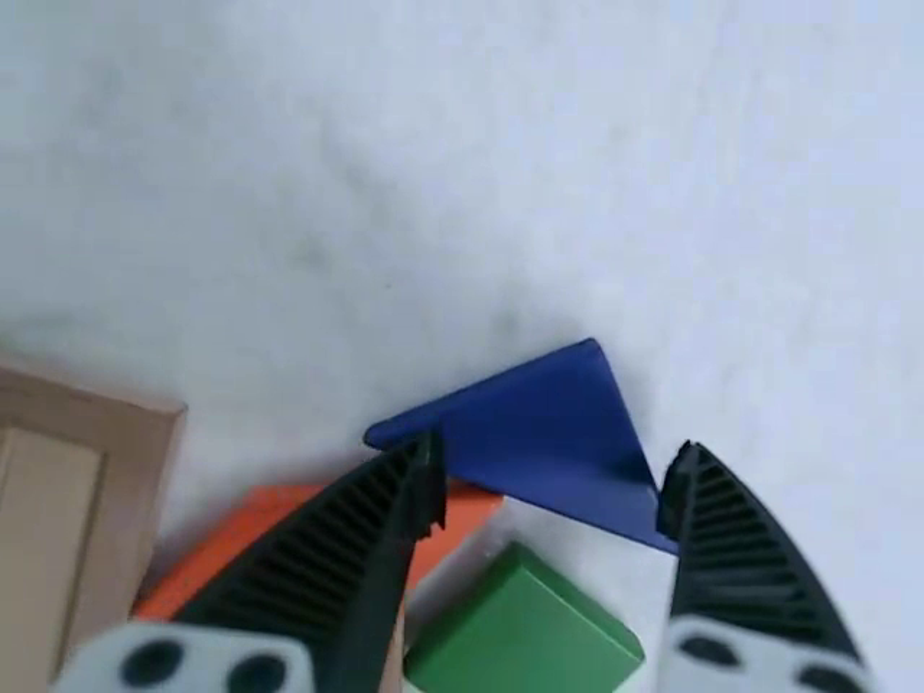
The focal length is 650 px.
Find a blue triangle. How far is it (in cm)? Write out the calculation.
Pixel: (537, 430)
Endpoints: (519, 500), (574, 344)
Size in pixels = √((574 − 519)² + (500 − 344)²) = 165 px
Actual size ≈ 3.2 cm
Distance = focal length × actual size / size in pixels = 650 × 3.2 / 165 = 12.6 cm
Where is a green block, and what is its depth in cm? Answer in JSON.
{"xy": [523, 634], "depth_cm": 14.1}
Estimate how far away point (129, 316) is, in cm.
12.2
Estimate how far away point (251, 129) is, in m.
0.12
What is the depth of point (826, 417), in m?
0.14
